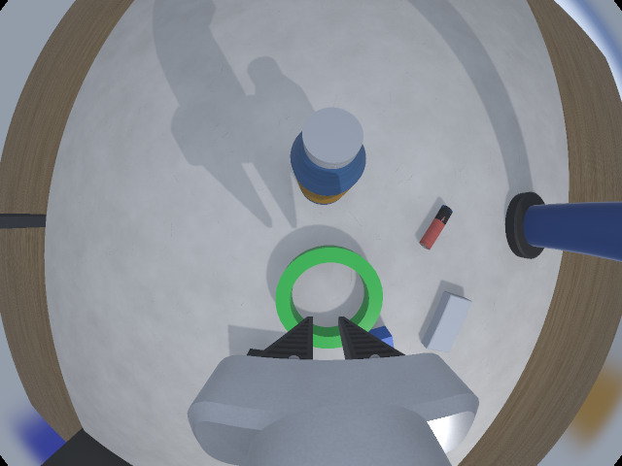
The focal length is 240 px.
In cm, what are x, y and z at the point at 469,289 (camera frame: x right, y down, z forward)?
(19.4, 6.9, 24.0)

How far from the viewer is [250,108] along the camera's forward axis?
236 millimetres

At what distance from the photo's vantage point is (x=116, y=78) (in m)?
0.23

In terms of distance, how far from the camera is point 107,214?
0.798 feet

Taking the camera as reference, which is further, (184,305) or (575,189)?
(575,189)

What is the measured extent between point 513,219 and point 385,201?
17.6 cm

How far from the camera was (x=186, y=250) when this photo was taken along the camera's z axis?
0.24 m

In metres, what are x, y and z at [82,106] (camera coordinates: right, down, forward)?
(-0.408, -0.226, 0.237)

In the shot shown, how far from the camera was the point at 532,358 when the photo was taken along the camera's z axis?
1041 mm

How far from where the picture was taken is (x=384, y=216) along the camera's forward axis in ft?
0.78

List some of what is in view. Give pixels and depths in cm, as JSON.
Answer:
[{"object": "battery", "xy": [435, 227], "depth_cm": 22.5}, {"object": "block", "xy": [446, 322], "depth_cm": 22.3}, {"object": "bottle", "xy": [329, 150], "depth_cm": 10.9}]

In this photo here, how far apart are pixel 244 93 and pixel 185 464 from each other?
64.7cm

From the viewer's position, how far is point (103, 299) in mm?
248

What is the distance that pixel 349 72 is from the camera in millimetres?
232

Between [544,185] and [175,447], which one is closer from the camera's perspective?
[544,185]

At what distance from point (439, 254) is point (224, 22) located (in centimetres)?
42.2

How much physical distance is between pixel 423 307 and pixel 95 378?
0.57 metres

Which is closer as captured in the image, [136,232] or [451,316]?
[451,316]
